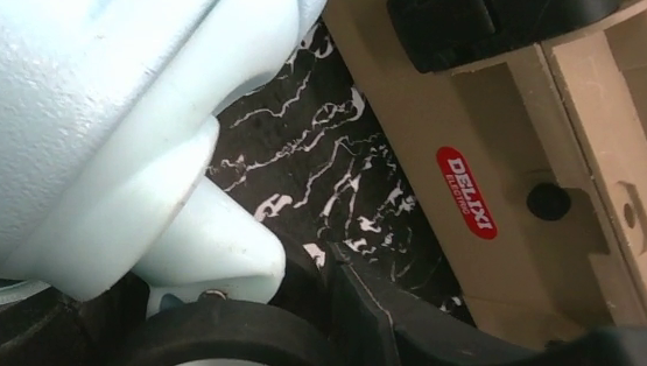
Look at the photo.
From the camera's point of view, which is nearer: the spot at 131,103 or the spot at 114,335?
spot at 131,103
Would you say the spot at 445,183 sits under 20 centimetres away from the camera?
No.
How far from the camera would you say the spot at 354,124 is? Measure in centimeters.
41.0
Tell which is farther away: the spot at 154,331 or the spot at 641,237.
spot at 641,237
How much distance separates the camera from the spot at 479,312? Measure in centimeters.
45.1
Estimate the true distance between the spot at 114,335 and the spot at 154,331. Measure in centimeters.
1.8
Could you work out the distance between the spot at 354,124 and the spot at 131,103? Measure in centimeters.
34.6
